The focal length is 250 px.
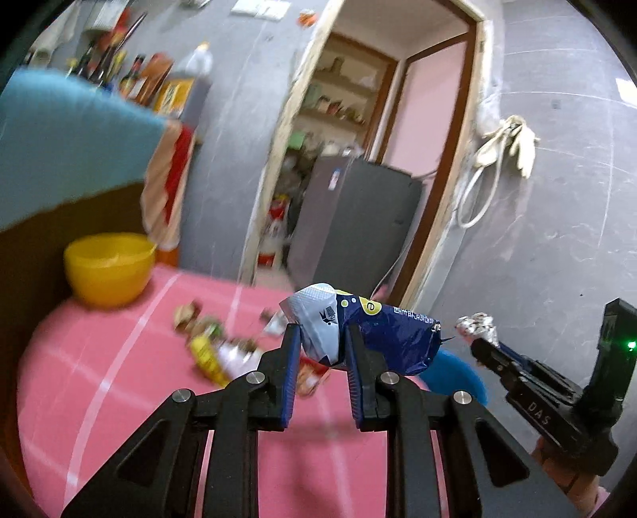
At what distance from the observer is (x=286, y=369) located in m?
0.081

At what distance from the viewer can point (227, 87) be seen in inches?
20.56

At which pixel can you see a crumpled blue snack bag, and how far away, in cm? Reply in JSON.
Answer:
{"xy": [382, 335], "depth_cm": 13.3}

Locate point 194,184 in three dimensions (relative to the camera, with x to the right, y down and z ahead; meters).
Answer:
(-0.366, -0.245, 0.619)

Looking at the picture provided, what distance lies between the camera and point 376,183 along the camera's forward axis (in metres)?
1.143

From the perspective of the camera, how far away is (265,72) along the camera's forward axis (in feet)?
1.743

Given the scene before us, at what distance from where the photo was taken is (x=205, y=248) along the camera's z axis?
2.324 feet

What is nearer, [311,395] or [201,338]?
[201,338]

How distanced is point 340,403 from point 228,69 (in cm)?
81.8

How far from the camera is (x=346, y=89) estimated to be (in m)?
1.715

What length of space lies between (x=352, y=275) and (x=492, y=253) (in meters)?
0.748

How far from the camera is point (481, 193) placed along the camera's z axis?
83.4cm

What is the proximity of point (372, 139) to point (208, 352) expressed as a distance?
6.744 feet

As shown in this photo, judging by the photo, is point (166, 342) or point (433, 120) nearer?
point (166, 342)

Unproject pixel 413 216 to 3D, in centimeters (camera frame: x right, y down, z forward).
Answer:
(53.1, -29.1, 128.8)

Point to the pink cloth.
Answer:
[120,379]

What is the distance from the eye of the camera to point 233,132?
589 millimetres

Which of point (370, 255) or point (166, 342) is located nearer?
point (166, 342)

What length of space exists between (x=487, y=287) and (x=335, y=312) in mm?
906

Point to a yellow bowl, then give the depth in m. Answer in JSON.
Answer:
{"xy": [110, 267], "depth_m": 0.187}
